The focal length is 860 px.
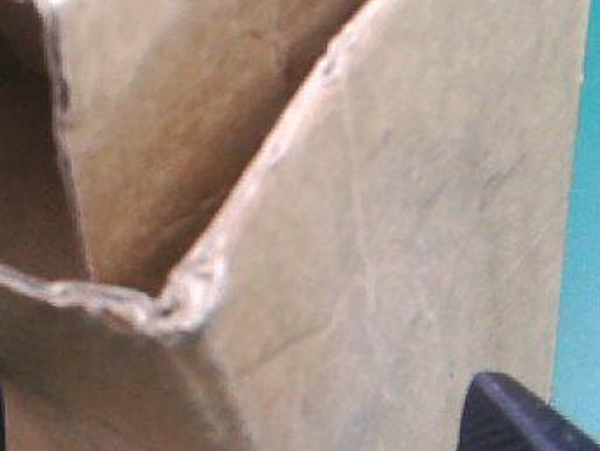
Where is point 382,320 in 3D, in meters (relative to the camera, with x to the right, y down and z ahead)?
(0.012, 0.014, 0.129)

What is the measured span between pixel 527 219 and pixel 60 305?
0.381ft

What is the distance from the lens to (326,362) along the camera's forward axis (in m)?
0.115

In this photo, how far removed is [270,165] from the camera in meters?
0.088

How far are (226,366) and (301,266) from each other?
0.63 inches

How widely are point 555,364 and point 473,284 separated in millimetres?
117

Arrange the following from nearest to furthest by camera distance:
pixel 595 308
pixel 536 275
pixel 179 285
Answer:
pixel 179 285, pixel 536 275, pixel 595 308

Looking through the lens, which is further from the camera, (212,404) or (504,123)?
(504,123)

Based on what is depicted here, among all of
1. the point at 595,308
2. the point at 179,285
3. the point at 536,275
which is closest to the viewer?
the point at 179,285

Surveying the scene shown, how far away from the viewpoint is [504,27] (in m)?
0.134

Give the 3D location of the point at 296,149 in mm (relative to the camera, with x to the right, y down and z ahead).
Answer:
(0, -8, 92)

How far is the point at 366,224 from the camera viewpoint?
0.114m

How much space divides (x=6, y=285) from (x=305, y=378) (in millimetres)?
39

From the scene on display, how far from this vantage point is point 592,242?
0.291 m

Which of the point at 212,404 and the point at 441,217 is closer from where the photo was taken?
the point at 212,404

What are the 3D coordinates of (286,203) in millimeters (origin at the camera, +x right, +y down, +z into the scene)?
(-2, -2, 93)

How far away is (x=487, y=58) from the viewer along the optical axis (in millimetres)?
133

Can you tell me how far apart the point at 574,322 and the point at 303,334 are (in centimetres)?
18.8

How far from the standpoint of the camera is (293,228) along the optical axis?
0.096 metres

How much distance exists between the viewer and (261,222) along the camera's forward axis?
8.9 centimetres

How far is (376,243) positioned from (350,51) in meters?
0.032

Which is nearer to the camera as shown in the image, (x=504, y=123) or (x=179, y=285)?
(x=179, y=285)

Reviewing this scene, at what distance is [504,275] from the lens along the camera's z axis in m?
0.178
